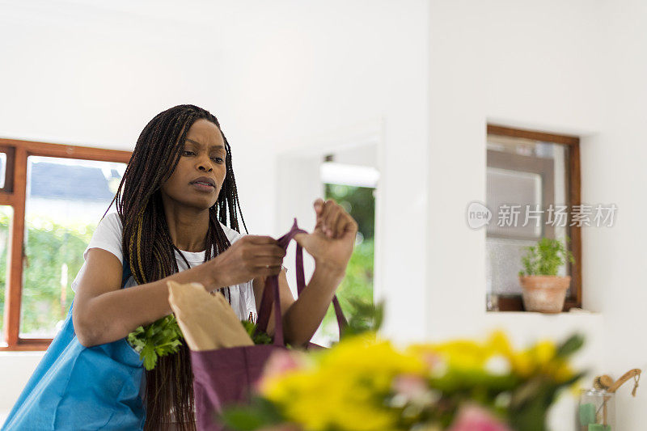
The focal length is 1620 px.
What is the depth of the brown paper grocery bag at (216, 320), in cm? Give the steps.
Endpoints: (167, 283), (254, 344)
True size ≈ 12.9 cm
Size in pixels = sqrt((254 - 167)^2 + (344 - 283)^2) = 106 px
Depth = focal length * true size / size in pixels = 1620 * 12.9 / 106 = 197.2 cm
